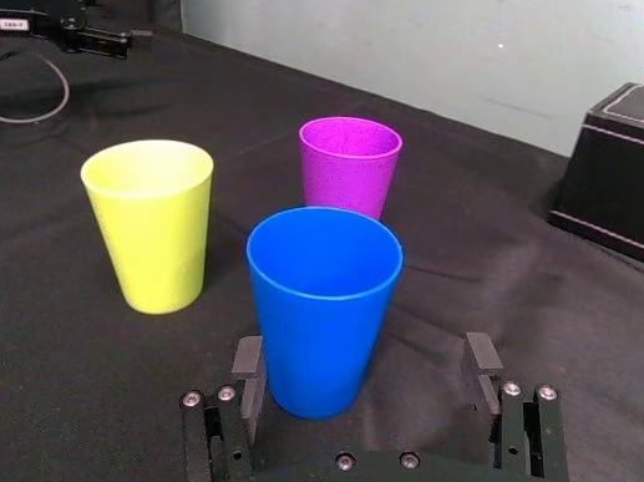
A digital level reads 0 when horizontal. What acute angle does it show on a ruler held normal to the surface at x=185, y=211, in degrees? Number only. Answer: 8
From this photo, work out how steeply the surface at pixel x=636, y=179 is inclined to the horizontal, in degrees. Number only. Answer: 90
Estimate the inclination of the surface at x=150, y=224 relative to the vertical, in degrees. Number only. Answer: 7
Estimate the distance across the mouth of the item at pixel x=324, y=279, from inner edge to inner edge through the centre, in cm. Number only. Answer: 6
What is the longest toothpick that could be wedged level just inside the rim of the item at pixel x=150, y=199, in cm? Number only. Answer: 6
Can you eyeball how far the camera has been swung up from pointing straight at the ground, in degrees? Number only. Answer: 55
